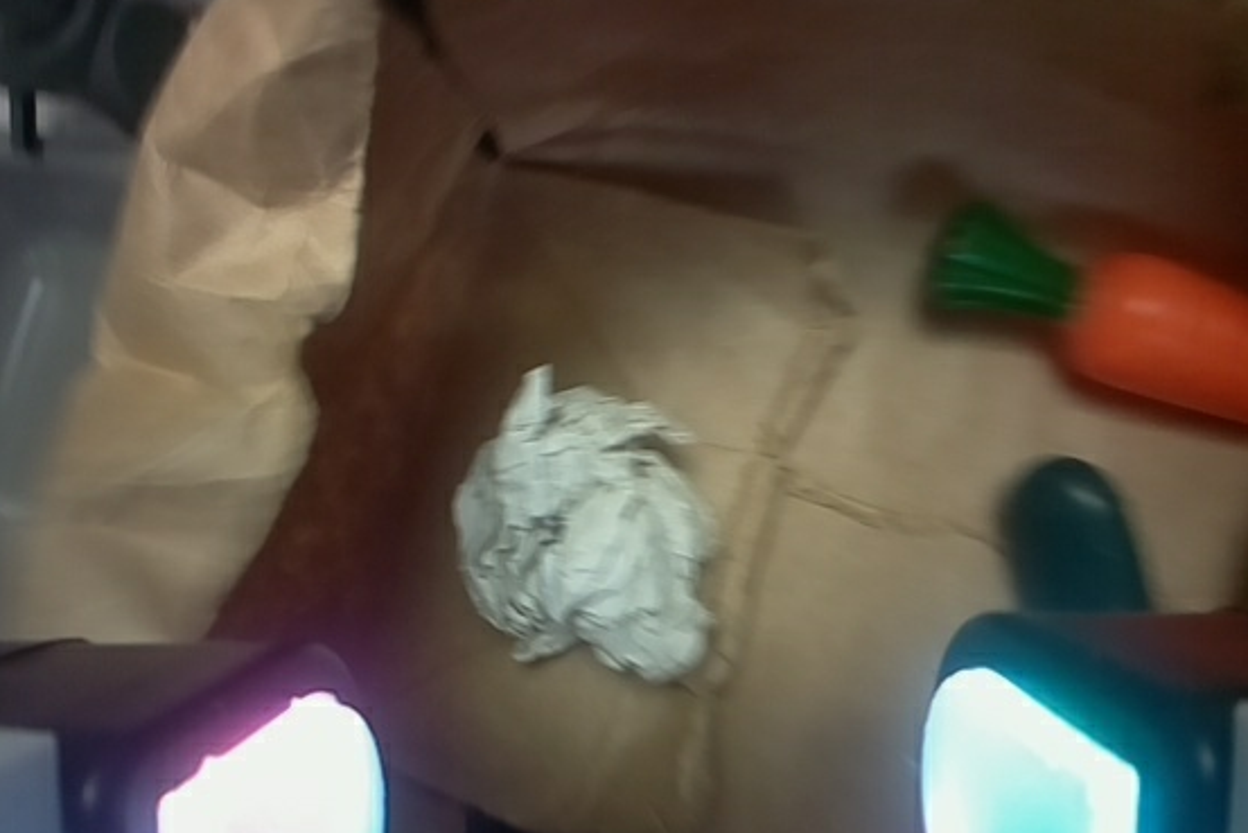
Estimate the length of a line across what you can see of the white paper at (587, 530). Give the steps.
Physical size ≈ 5.6 cm
Opposite edges: (569, 649), (608, 394)
Apparent size = √((608 - 569)² + (649 - 394)²) = 258 px
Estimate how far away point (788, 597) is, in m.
0.17
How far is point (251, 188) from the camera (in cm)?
7.9
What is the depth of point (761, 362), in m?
0.17
